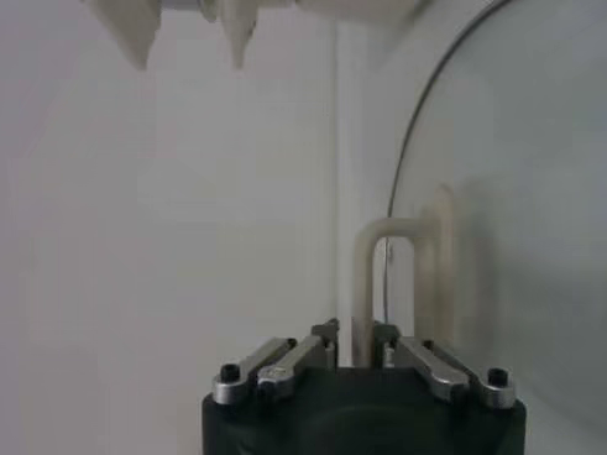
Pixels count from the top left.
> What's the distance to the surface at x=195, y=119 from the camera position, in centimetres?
54.2 centimetres
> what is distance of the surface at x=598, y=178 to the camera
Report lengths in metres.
0.138 metres
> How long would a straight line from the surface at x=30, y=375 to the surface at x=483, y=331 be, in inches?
21.8 inches
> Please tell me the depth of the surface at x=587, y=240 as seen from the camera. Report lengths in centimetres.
14.3 centimetres
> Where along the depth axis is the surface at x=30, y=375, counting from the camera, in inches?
21.0 inches
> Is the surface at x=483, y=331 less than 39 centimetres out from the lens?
yes
